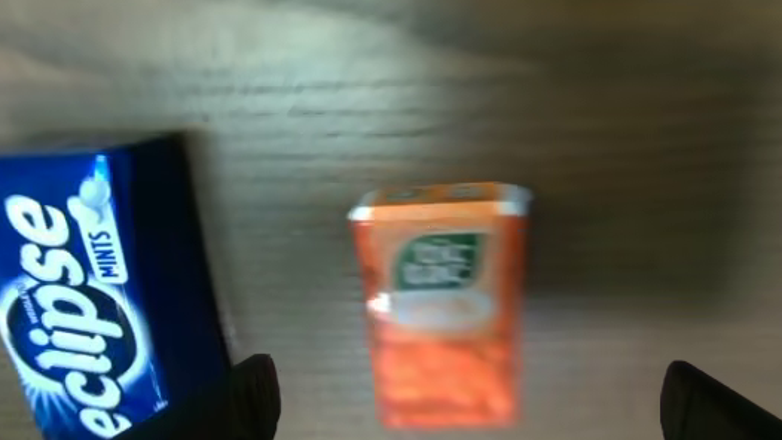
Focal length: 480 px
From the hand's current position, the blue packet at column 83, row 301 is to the left.
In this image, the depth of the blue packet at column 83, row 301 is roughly 110 millimeters.
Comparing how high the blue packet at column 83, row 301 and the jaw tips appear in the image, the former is higher.
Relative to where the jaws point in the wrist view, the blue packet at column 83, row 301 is 7 millimeters up.
